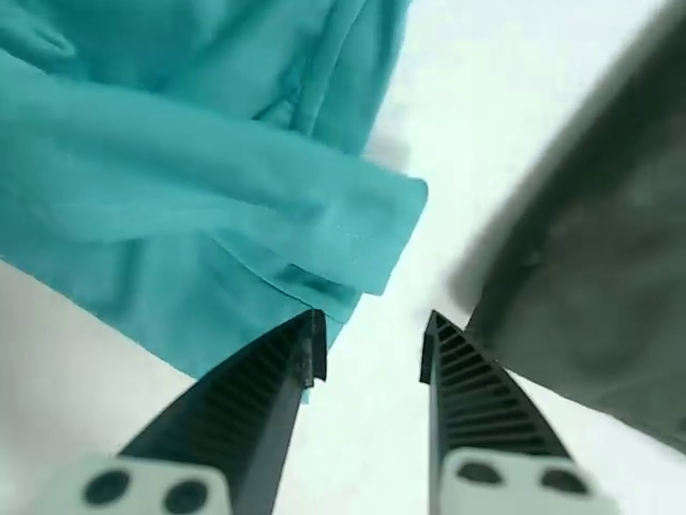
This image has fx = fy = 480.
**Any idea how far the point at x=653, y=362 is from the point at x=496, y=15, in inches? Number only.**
4.8

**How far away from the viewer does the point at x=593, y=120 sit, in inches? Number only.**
6.3

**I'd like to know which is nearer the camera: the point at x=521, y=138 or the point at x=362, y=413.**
point at x=521, y=138

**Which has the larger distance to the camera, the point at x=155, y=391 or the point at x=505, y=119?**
point at x=155, y=391

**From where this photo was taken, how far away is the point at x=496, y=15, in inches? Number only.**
5.9

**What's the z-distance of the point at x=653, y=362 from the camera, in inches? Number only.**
6.3

